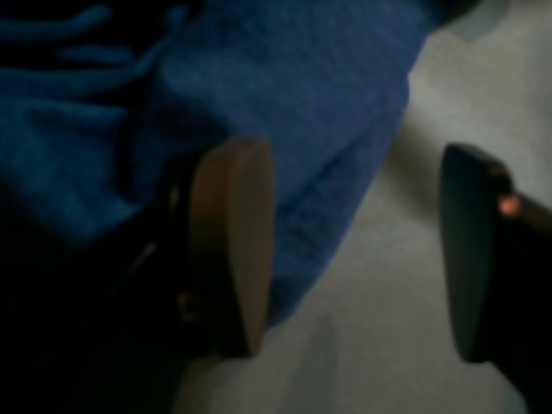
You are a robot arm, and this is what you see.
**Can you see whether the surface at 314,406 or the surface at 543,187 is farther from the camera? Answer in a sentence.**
Measured from the camera, the farther of the surface at 314,406 and the surface at 543,187 is the surface at 543,187.

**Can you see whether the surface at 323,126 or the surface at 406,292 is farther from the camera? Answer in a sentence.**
Measured from the camera, the farther of the surface at 323,126 and the surface at 406,292 is the surface at 406,292.

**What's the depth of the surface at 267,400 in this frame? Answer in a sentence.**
The camera is separated from the surface at 267,400 by 166 millimetres.

